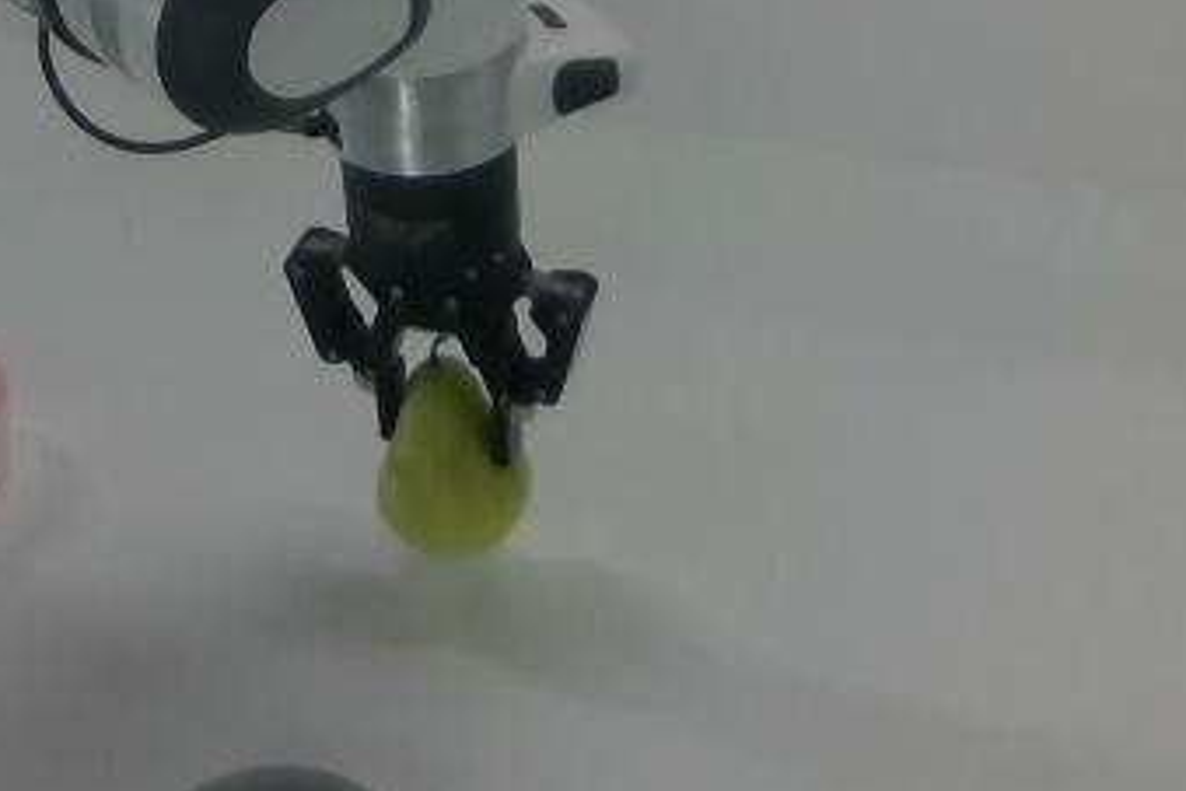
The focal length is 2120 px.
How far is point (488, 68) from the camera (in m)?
0.828
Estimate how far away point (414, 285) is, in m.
0.925
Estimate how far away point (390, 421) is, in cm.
98.3
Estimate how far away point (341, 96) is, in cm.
84.2
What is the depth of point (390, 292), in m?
0.922
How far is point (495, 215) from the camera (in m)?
0.880
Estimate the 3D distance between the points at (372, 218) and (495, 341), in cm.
9.5
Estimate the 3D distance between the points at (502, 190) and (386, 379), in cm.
13.4
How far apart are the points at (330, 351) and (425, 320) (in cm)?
5.4
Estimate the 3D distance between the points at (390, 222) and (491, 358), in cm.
9.0
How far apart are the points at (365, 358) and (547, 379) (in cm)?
8.7
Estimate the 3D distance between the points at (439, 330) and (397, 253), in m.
0.067
